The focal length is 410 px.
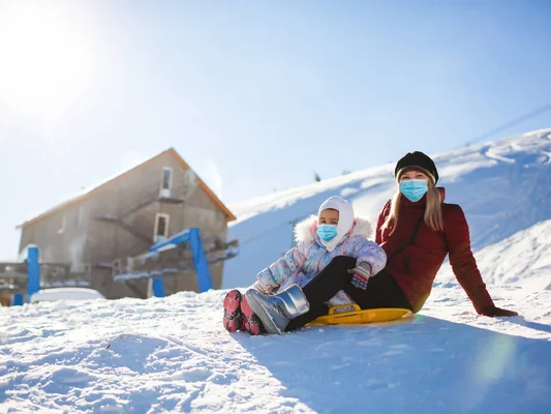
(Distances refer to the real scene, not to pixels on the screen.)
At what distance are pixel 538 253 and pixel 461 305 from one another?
38.5 ft

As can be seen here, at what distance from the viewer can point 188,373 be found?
7.55 feet

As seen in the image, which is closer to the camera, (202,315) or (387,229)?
(387,229)

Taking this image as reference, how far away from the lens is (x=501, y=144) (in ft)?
114

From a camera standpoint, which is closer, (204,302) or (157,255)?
(204,302)

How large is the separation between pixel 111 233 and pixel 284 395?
18.1 meters

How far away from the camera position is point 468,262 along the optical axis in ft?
10.7

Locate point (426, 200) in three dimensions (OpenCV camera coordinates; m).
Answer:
(1.25, -0.06, 3.42)

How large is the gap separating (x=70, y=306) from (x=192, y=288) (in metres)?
14.6

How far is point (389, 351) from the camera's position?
8.34ft

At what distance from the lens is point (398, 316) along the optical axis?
3.45m

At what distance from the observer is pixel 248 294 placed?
3072mm

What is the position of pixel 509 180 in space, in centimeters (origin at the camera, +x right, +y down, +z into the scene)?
(1415, -159, 2517)

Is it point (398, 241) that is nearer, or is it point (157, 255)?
point (398, 241)

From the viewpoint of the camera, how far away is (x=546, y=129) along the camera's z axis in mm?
36565

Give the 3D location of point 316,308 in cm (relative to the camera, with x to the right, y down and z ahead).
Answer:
(33, 81, 328)

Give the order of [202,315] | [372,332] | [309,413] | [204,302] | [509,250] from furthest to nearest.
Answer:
[509,250] > [204,302] > [202,315] > [372,332] > [309,413]

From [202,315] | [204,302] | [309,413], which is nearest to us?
[309,413]

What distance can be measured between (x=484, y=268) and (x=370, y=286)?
13012 millimetres

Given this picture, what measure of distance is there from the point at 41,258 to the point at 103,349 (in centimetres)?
2056

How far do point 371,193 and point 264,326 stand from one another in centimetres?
2773

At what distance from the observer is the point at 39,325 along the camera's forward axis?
439cm

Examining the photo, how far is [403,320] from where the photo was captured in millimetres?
3434
